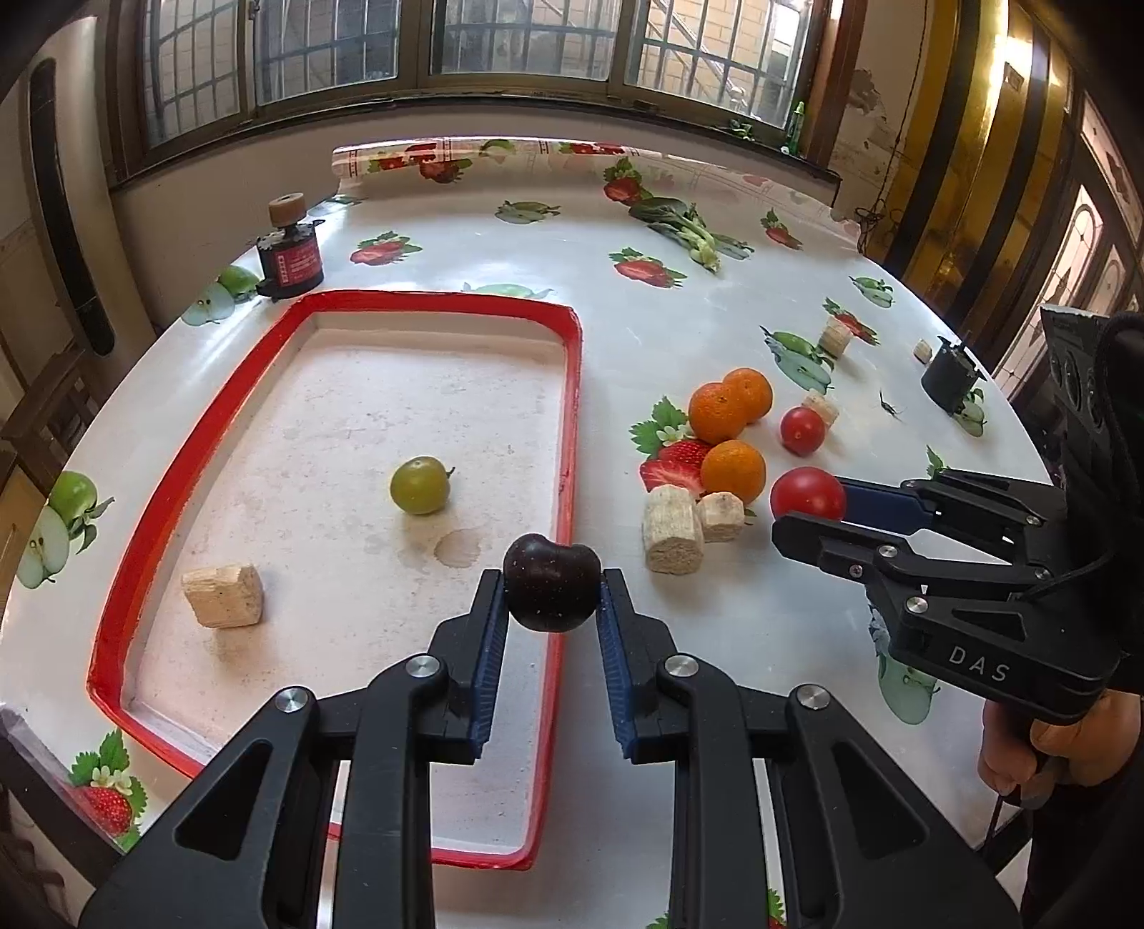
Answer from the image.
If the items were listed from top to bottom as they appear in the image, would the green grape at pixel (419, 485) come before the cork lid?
no
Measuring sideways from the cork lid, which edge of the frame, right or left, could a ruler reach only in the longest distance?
right
